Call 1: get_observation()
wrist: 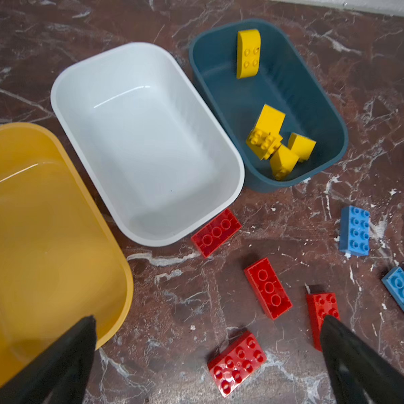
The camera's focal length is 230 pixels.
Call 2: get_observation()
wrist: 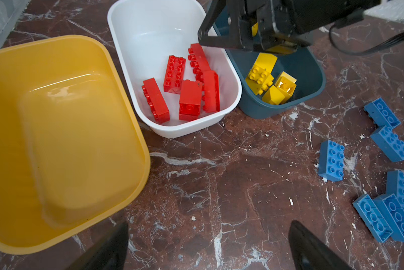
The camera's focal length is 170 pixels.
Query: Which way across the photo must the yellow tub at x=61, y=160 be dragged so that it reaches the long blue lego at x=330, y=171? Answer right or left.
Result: right
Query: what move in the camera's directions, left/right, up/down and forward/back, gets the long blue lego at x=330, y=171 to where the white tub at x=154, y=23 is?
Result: left by 31.7 centimetres / up by 26.6 centimetres / forward by 4.6 centimetres
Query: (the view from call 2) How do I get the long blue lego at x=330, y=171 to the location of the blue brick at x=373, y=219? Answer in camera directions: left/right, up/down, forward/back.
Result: right by 7.5 centimetres / down by 7.8 centimetres / back by 0.1 centimetres
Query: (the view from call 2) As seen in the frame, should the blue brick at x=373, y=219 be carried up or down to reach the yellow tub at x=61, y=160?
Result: up
